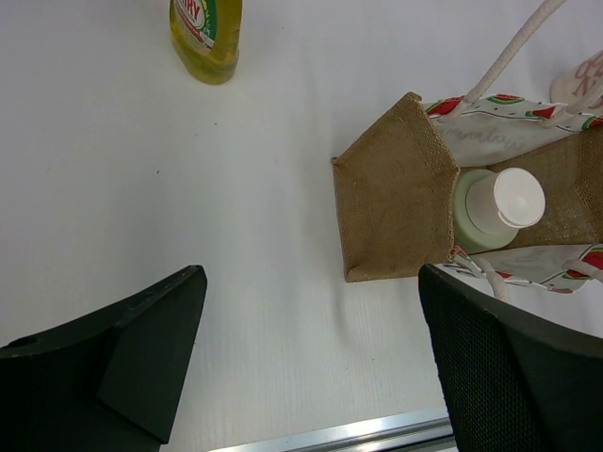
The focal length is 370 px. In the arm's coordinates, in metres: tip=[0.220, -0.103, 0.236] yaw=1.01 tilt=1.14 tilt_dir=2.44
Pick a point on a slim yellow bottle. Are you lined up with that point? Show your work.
Slim yellow bottle: pixel (205, 25)
Where the gripper would land, going straight down: (245, 301)
Gap right in the image ≈ -0.056 m
Gap up in the image ≈ 0.230 m
Image right, in the arm's axes = (cos(yaw), sin(yaw)) = (cos(1.01), sin(1.01)) = (0.532, 0.847)
Image up, in the arm's axes = (-sin(yaw), cos(yaw)) = (-0.847, 0.532)
Move = gap right * image right + gap up * image up = -0.056 * (0.532, 0.847) + 0.230 * (-0.847, 0.532) = (-0.225, 0.075) m
Goal = tip + move = (0.220, -0.103) + (-0.225, 0.075) = (-0.005, -0.028) m
Distance to move = sqrt((-0.225)^2 + 0.075^2) = 0.237 m
Lined up (within 0.02 m)? 0.237 >= 0.02, so no
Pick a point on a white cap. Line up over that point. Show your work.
White cap: pixel (505, 202)
Where the gripper would land, going straight down: (245, 301)
Gap right in the image ≈ 0.172 m
Gap up in the image ≈ 0.068 m
Image right, in the arm's axes = (cos(yaw), sin(yaw)) = (cos(1.01), sin(1.01)) = (0.532, 0.847)
Image up, in the arm's axes = (-sin(yaw), cos(yaw)) = (-0.847, 0.532)
Move = gap right * image right + gap up * image up = 0.172 * (0.532, 0.847) + 0.068 * (-0.847, 0.532) = (0.034, 0.182) m
Goal = tip + move = (0.220, -0.103) + (0.034, 0.182) = (0.254, 0.079) m
Distance to move = sqrt(0.034^2 + 0.182^2) = 0.185 m
Already lined up (within 0.02 m)? 0.185 >= 0.02, so no
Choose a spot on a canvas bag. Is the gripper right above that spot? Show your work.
Canvas bag: pixel (397, 174)
Where the gripper would land, going straight down: (245, 301)
Gap right in the image ≈ 0.108 m
Gap up in the image ≈ 0.101 m
Image right, in the arm's axes = (cos(yaw), sin(yaw)) = (cos(1.01), sin(1.01)) = (0.532, 0.847)
Image up, in the arm's axes = (-sin(yaw), cos(yaw)) = (-0.847, 0.532)
Move = gap right * image right + gap up * image up = 0.108 * (0.532, 0.847) + 0.101 * (-0.847, 0.532) = (-0.028, 0.145) m
Goal = tip + move = (0.220, -0.103) + (-0.028, 0.145) = (0.192, 0.042) m
Distance to move = sqrt((-0.028)^2 + 0.145^2) = 0.148 m
Lined up (within 0.02 m)? 0.148 >= 0.02, so no
